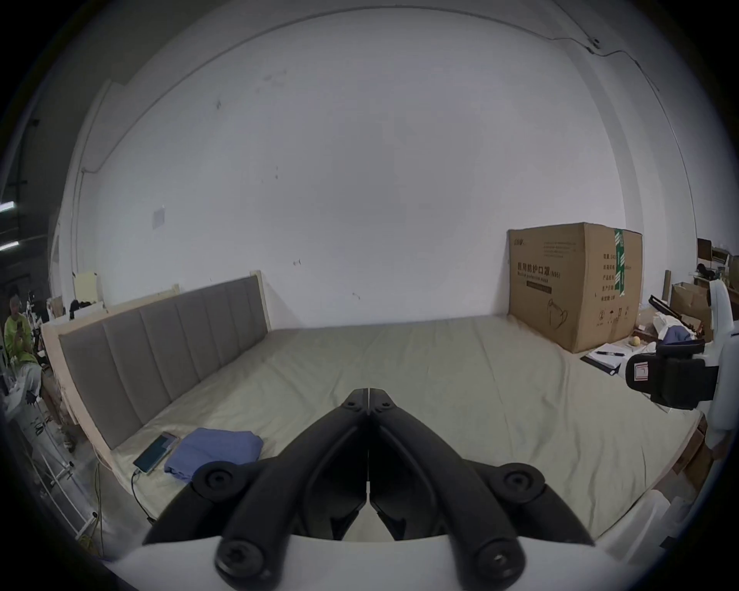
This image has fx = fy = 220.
Question: Is the spot at (423, 135) nearer than 200 centimetres to the camera or not? (Y/N)
Answer: Y

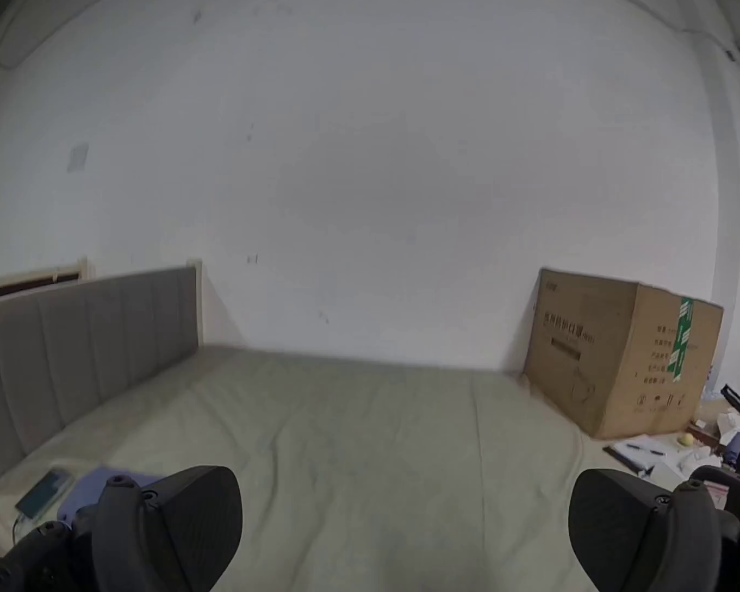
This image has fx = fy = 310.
Question: Is the spot at (428, 237) nearer than 300 centimetres to the camera or not? (Y/N)
Answer: Y

